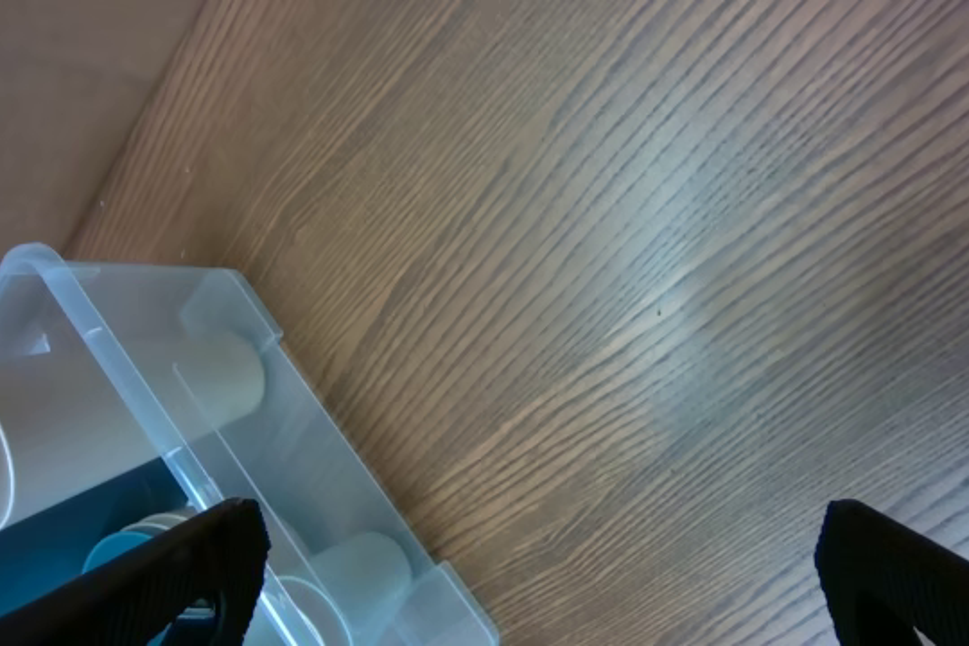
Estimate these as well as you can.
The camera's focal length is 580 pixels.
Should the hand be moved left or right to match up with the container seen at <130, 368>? Left.
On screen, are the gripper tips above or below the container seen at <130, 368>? Below.
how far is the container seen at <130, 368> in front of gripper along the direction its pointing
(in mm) 194 mm.
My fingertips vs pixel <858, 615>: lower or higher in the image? Higher.
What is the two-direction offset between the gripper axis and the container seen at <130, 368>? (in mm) Left 215 mm; down 79 mm.
